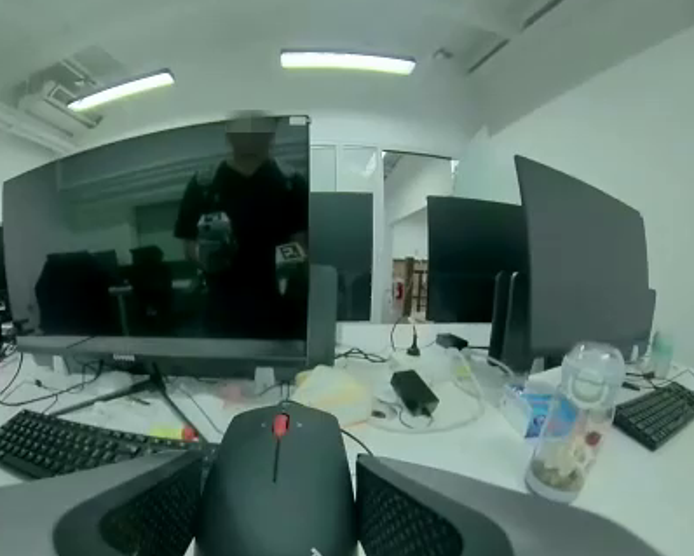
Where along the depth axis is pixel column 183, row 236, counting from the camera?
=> 32.9 cm
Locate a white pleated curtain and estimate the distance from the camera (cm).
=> Not in the image
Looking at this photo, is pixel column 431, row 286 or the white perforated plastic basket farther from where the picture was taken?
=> No white perforated plastic basket in view
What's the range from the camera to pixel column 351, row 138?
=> 285.2 cm
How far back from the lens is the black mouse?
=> 4.9 cm
